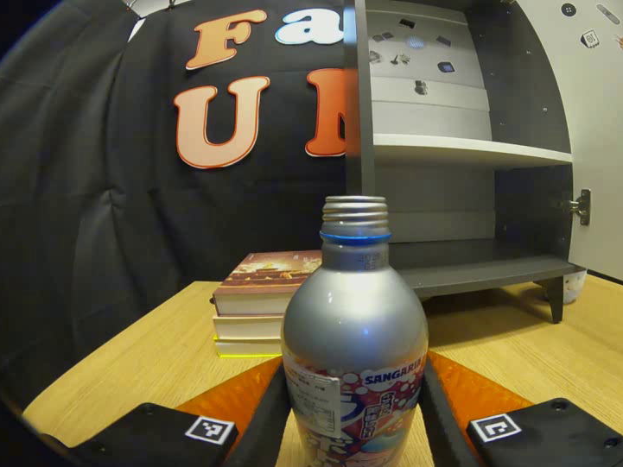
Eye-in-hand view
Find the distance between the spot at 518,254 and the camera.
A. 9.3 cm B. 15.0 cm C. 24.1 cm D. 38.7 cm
D
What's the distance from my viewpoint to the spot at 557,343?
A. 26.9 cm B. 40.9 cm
A
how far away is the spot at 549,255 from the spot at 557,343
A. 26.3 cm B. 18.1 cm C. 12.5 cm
B
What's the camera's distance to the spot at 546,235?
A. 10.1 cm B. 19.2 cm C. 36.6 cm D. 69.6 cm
C
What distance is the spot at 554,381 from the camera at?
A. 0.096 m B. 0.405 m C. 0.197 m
C
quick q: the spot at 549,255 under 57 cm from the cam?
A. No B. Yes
B
